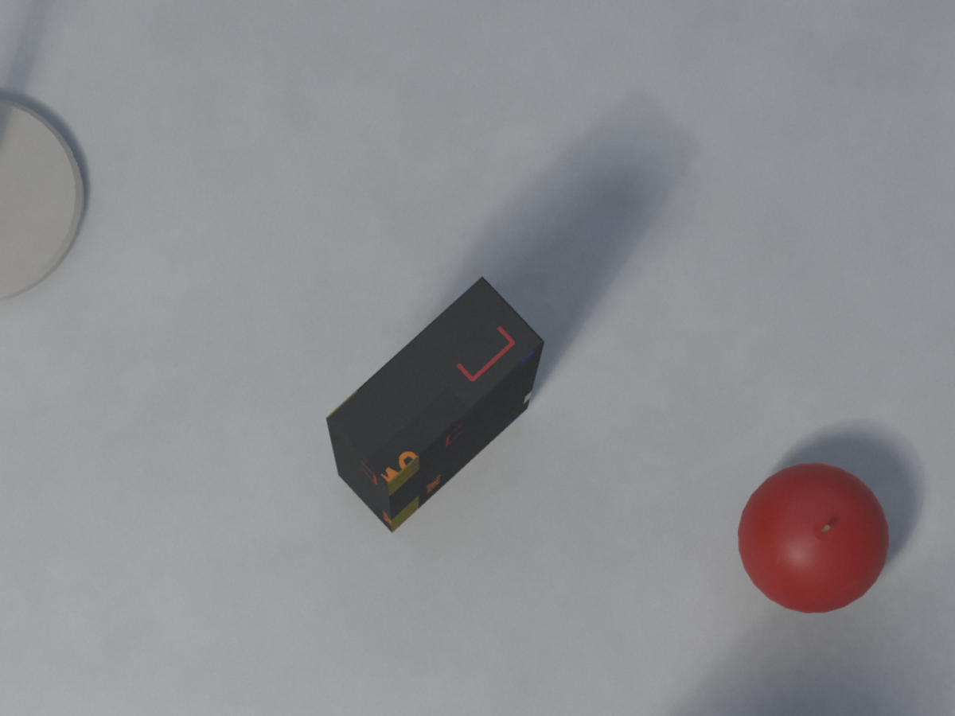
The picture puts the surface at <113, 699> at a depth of 1.28 metres.
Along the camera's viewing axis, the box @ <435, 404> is 1.12 metres out.
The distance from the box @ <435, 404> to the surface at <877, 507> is 0.25 metres.
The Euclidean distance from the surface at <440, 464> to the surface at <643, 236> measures 0.19 metres.
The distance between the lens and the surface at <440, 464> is 1.21 metres.
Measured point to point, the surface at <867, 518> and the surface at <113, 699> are 0.38 metres apart.
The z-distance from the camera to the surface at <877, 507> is 1.25 metres.
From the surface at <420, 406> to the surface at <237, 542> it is 0.21 metres.
